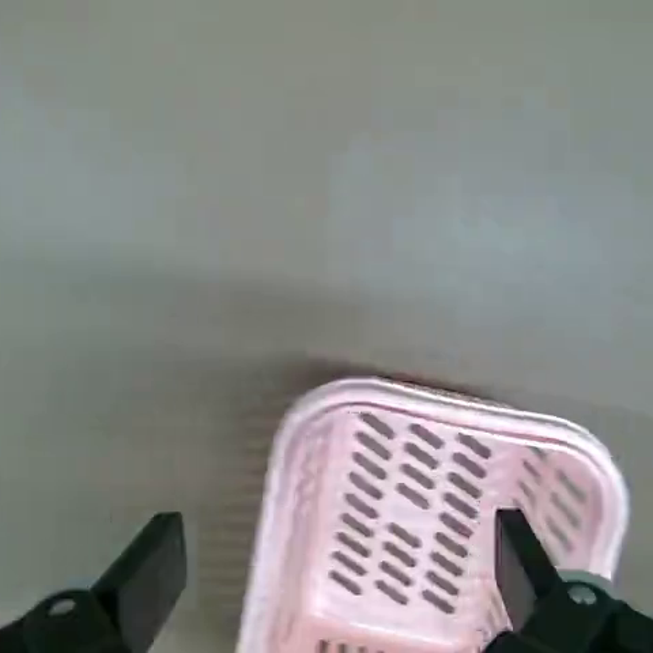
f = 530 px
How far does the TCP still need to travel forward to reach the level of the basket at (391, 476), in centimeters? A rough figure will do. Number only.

28

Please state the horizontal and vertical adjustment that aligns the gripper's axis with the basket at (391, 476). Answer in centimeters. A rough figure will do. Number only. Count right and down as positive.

(2, 10)

